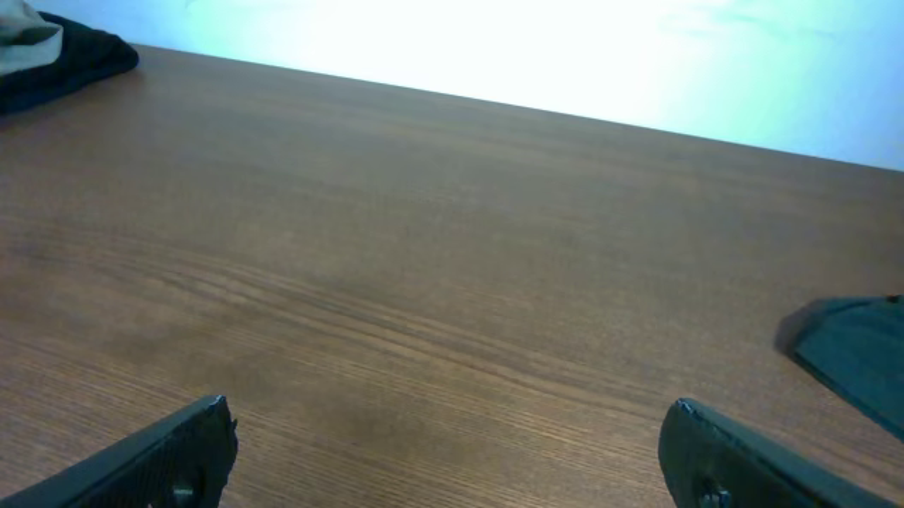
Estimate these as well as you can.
Operator: Which way is the dark teal garment located at x=849, y=345, left or right of the gripper jaws?
(1) left
(2) right
Robot: 2
Operator: Say the depth of the dark teal garment located at x=849, y=345.
(1) 425mm
(2) 625mm
(3) 289mm
(4) 919mm
Robot: 3
